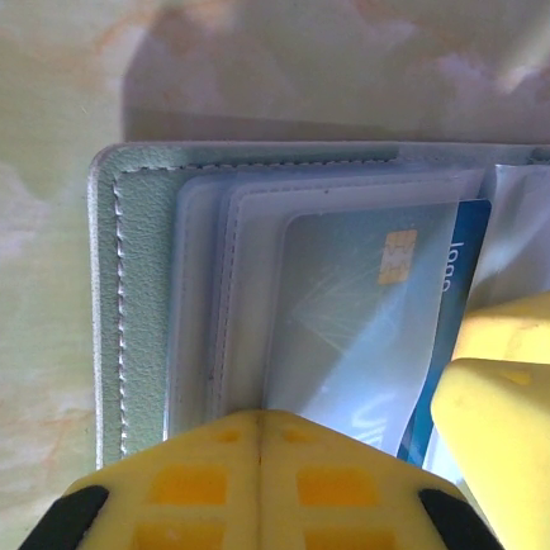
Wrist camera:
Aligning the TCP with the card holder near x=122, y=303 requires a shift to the left.
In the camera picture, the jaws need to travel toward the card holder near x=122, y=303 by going up.
